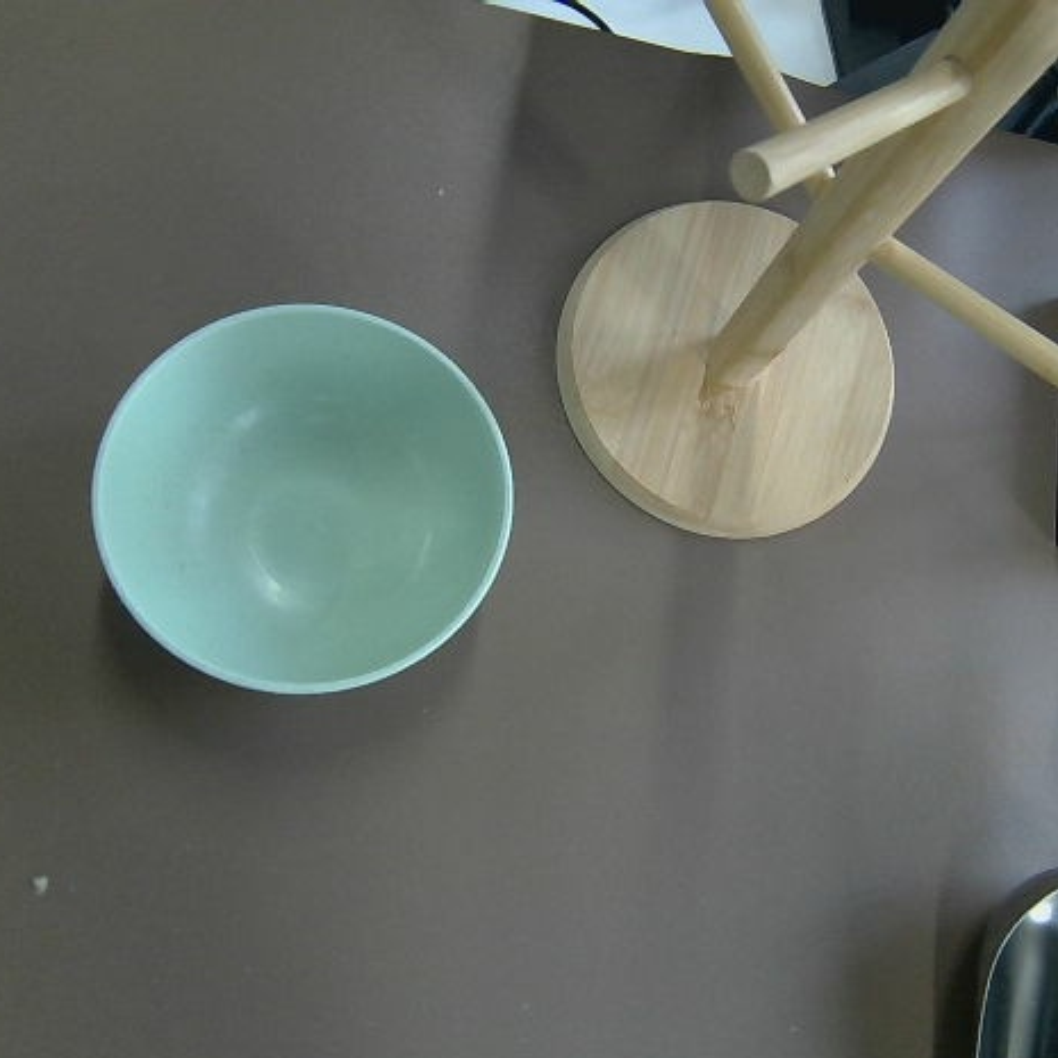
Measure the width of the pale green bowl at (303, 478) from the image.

That'd be about 0.133 meters.

